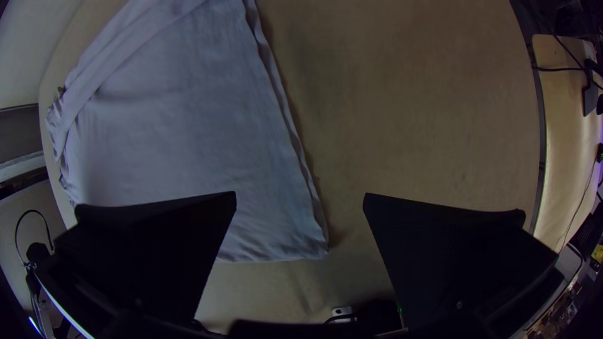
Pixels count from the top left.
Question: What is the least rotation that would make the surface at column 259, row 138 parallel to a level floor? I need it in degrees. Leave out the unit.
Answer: 1

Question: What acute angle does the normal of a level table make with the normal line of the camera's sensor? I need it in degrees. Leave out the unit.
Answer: 19

